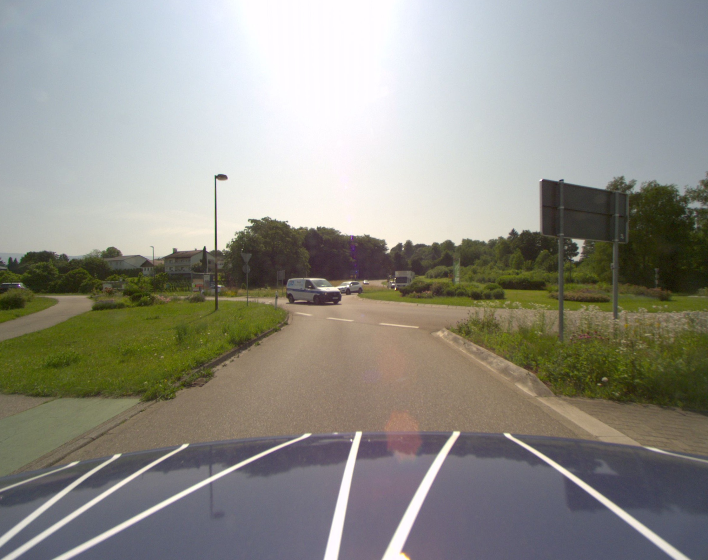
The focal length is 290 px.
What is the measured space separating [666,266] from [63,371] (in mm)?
66207

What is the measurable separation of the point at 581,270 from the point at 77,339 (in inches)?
3127

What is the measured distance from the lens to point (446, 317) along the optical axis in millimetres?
13099

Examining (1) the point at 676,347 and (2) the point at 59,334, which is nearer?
(1) the point at 676,347

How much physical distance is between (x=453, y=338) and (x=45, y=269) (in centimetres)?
9555

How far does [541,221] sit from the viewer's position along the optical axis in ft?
18.2

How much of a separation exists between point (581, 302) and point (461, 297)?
712 cm

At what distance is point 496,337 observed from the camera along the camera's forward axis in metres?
7.23

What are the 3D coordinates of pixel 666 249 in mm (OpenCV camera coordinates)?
(46739, -4463, 42364)

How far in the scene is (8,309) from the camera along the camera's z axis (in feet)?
62.9

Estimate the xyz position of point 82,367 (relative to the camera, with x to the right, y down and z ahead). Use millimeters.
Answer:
(-5739, 1851, 6185)

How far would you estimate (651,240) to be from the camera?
146 ft

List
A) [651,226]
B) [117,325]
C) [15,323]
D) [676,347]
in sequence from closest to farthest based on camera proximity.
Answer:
1. [676,347]
2. [117,325]
3. [15,323]
4. [651,226]

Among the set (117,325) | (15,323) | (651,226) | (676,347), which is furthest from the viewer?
(651,226)

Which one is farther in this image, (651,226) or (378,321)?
(651,226)

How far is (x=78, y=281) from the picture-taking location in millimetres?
65051

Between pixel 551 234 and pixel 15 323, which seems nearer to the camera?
pixel 551 234

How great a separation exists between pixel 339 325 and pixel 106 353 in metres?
6.98

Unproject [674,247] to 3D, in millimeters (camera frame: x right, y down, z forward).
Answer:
(48461, -4781, 42791)

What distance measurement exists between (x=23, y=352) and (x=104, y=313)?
984 cm

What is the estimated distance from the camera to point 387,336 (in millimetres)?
8728

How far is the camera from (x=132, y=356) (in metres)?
6.41

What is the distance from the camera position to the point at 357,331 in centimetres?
988
